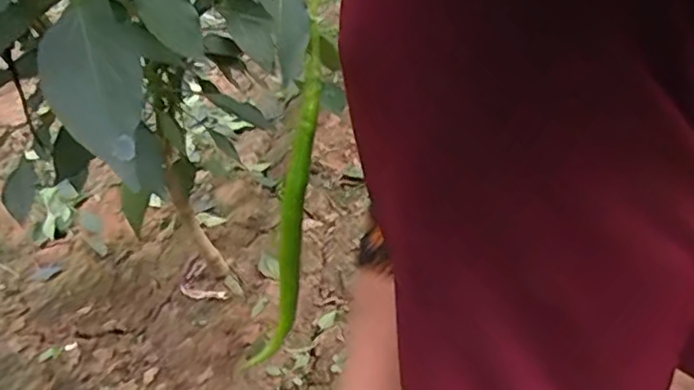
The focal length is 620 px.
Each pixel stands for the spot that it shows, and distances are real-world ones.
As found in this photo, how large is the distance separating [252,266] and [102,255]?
280 mm

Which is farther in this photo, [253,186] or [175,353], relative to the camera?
[253,186]

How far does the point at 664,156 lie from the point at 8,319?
3.201 feet

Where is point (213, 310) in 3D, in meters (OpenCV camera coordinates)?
(-0.180, 0.157, 0.839)

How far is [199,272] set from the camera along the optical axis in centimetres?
90.9

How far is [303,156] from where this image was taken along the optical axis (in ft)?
1.204

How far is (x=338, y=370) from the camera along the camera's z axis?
702mm

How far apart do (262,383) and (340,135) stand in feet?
1.934

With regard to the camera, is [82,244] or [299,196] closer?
[299,196]

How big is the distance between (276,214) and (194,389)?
35.8 cm

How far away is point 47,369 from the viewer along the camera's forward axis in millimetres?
821

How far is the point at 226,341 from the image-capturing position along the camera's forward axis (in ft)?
2.552

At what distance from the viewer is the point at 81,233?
3.506ft

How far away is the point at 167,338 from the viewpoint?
82.1 centimetres

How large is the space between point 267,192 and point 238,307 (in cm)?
29.0

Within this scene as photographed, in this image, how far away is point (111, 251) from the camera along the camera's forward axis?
101.9cm

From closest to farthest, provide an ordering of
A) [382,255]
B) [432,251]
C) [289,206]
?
[432,251], [289,206], [382,255]

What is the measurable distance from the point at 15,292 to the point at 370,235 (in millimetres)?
766

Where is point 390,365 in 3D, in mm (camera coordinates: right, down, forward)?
(29, 111, 404)

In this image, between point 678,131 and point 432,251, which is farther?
point 432,251

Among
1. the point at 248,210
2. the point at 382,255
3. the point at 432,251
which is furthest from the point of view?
the point at 248,210

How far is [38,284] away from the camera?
3.203 feet

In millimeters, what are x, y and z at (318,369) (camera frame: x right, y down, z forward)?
(-33, 203, 723)
